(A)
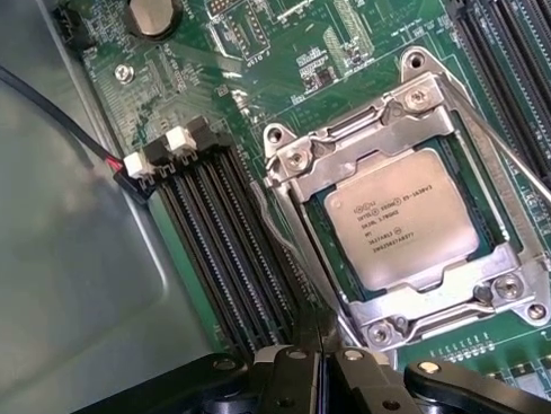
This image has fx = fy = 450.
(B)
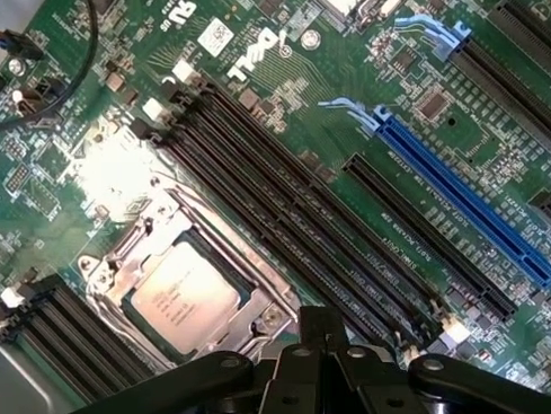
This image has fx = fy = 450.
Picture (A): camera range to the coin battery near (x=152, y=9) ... 172 mm
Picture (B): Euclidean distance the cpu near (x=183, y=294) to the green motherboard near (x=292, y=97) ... 101 mm
